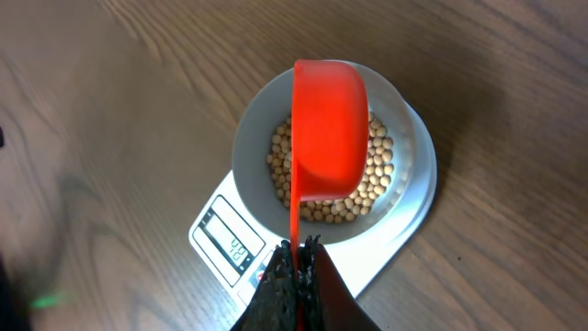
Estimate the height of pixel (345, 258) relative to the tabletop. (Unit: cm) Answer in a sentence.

It's 2.5 cm up.

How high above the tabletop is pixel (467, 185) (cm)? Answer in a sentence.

Its height is 0.0 cm.

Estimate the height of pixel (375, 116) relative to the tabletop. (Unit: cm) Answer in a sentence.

It's 4.6 cm up.

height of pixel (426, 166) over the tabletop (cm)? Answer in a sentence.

Its height is 3.9 cm.

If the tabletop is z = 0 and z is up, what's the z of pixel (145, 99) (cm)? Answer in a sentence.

Its height is 0.0 cm.

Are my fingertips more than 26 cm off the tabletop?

no

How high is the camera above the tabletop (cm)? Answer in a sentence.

The camera is at 25.8 cm.

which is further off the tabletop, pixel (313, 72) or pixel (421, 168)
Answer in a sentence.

It's pixel (313, 72).

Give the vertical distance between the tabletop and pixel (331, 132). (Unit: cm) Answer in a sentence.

It's 15.5 cm up.

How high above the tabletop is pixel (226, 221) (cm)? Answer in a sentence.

Its height is 2.1 cm.

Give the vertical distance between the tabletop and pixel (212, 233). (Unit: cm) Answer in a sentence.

It's 1.7 cm up.

